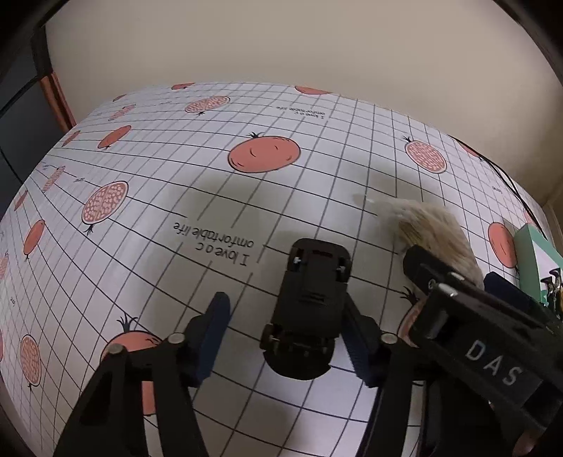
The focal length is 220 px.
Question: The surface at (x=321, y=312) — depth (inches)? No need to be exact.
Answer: around 4 in

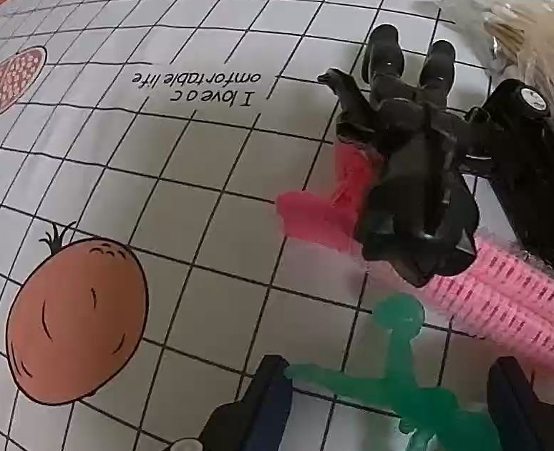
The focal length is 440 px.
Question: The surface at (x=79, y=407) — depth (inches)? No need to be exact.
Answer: around 5 in

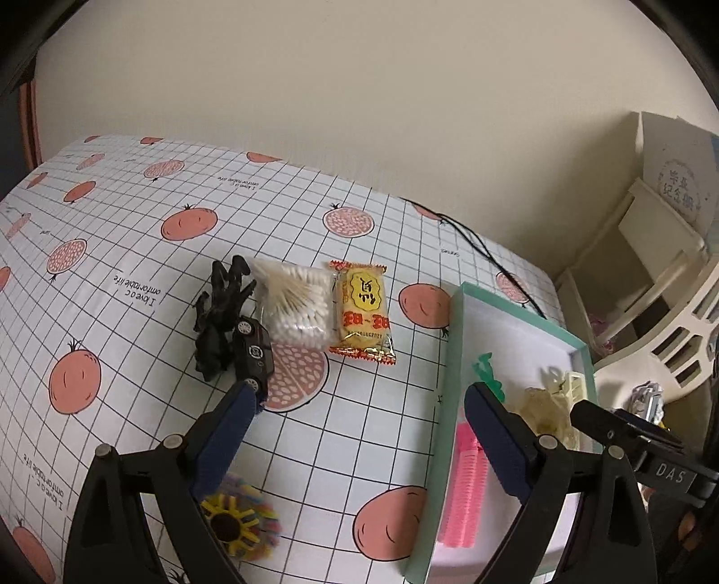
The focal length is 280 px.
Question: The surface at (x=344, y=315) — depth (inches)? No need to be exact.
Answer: around 9 in

